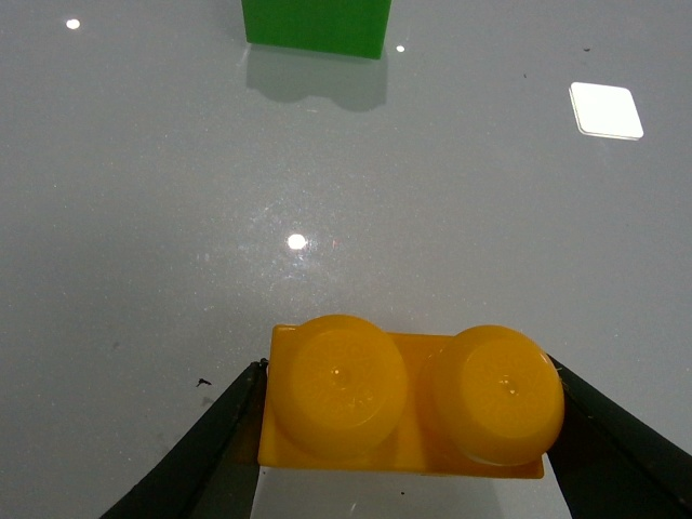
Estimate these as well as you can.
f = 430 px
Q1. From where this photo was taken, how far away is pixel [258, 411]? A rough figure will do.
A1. 9 cm

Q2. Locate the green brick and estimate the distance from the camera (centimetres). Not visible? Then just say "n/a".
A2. [316, 24], 19 cm

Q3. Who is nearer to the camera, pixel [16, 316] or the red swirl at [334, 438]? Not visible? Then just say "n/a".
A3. n/a

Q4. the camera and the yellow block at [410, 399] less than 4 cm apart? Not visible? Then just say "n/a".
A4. no

